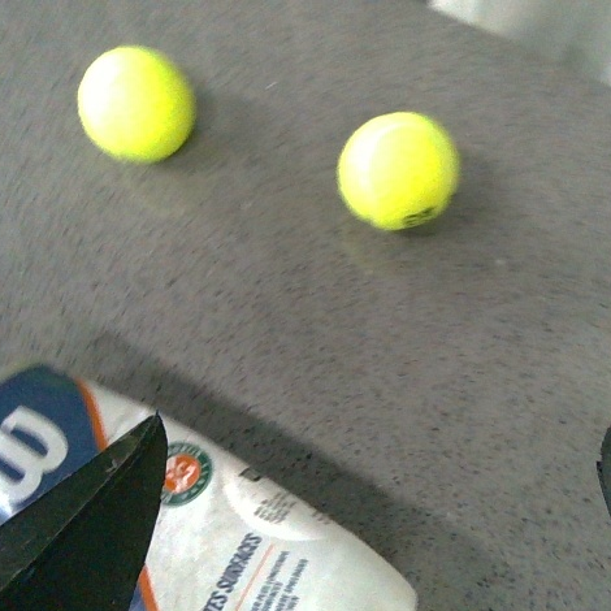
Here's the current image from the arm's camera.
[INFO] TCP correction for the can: Left 2 inches, down 4 inches
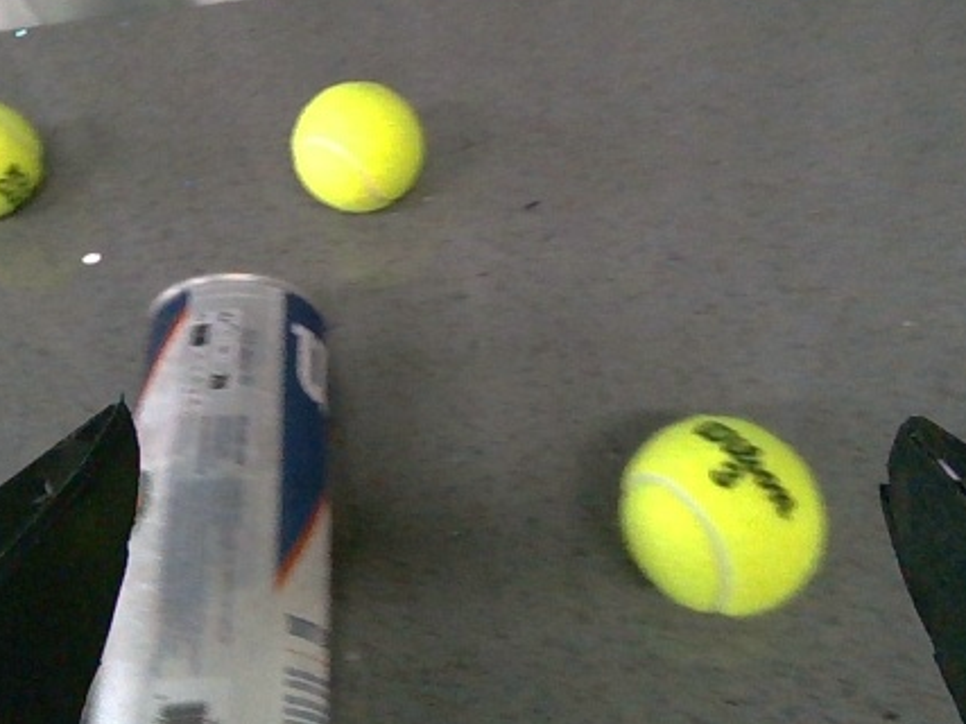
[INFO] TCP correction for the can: Left 3 inches, down 7 inches
